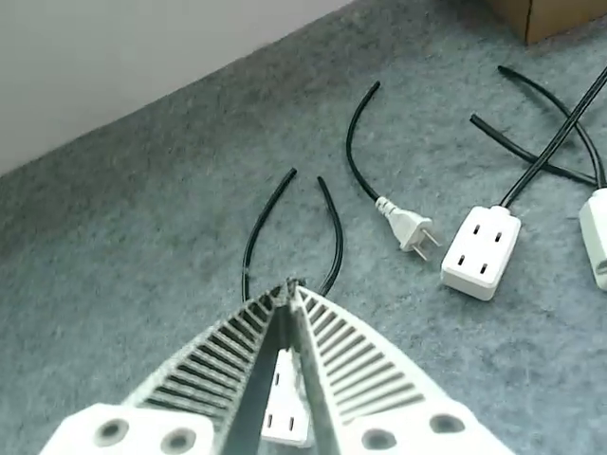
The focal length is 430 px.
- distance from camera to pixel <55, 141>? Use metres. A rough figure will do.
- 0.44 metres
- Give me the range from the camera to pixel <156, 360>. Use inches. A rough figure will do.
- 11 inches
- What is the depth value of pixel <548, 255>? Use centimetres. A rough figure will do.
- 24 centimetres
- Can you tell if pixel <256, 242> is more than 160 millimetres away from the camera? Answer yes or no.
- yes
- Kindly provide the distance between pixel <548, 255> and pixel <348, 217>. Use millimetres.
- 121 millimetres
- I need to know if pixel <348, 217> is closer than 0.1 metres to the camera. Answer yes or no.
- no
